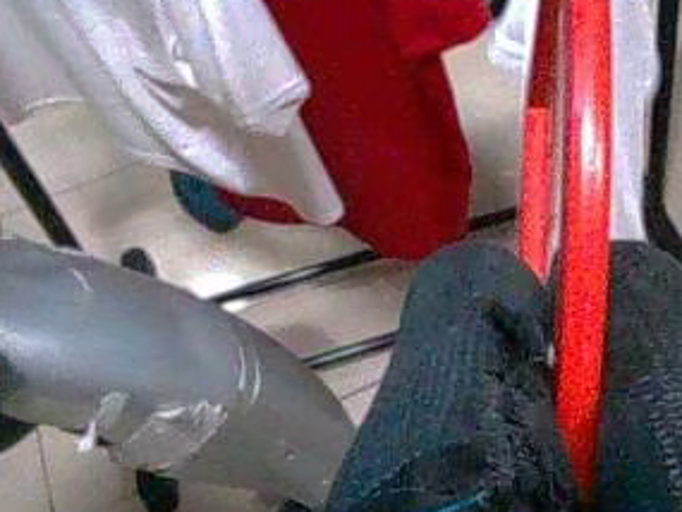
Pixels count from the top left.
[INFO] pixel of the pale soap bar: Pale soap bar not visible
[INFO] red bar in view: Yes
